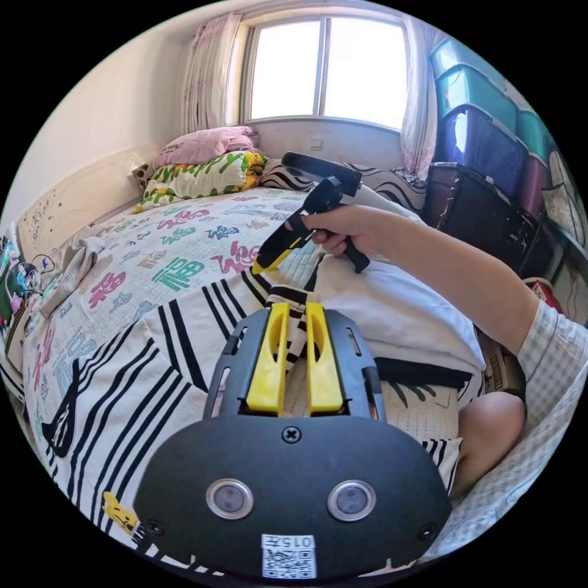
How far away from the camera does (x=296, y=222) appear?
0.22 m

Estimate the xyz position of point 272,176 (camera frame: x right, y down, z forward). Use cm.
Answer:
(-16.8, -82.0, 98.4)

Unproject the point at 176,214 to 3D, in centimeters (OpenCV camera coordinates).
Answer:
(-55.1, -37.9, 60.9)

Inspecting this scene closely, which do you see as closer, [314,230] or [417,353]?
[417,353]

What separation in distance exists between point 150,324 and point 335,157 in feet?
4.83

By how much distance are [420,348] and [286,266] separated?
269 mm

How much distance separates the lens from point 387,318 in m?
0.18

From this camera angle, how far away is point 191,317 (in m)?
0.23

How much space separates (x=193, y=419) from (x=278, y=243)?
249 mm

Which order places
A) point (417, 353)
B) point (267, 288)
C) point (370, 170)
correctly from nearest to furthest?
point (417, 353) → point (267, 288) → point (370, 170)

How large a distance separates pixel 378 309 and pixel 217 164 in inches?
48.29

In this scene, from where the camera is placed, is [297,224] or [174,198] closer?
[297,224]

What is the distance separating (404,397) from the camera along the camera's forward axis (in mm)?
174

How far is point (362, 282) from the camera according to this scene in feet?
0.74

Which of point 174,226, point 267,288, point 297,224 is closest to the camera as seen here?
point 297,224

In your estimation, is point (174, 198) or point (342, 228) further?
point (174, 198)

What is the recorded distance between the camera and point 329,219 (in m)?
0.20

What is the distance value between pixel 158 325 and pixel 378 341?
30.9 centimetres

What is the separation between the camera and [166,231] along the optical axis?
0.47 meters

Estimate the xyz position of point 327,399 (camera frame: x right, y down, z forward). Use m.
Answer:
(0.012, 0.040, 0.061)

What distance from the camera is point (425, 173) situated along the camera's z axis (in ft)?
2.22

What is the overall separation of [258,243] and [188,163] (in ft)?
3.90

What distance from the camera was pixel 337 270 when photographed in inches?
9.49
